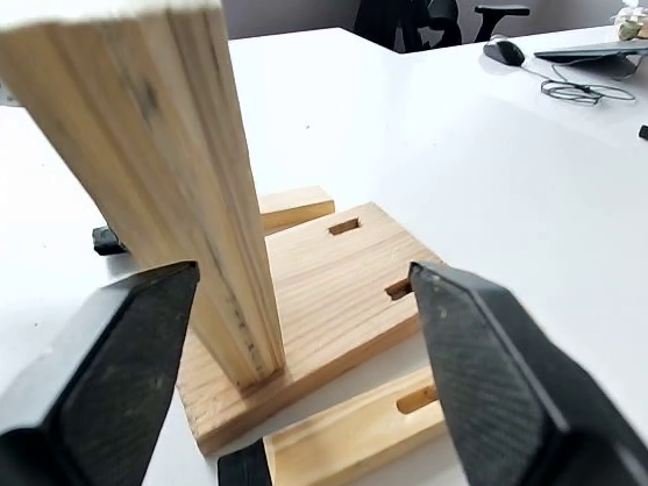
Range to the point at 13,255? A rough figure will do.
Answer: It's 32cm away.
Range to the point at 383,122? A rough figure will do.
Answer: It's 54cm away.
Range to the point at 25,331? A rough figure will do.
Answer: It's 26cm away.
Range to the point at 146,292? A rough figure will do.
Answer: It's 7cm away.
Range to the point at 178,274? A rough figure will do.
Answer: It's 9cm away.
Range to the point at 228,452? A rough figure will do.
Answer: It's 21cm away.
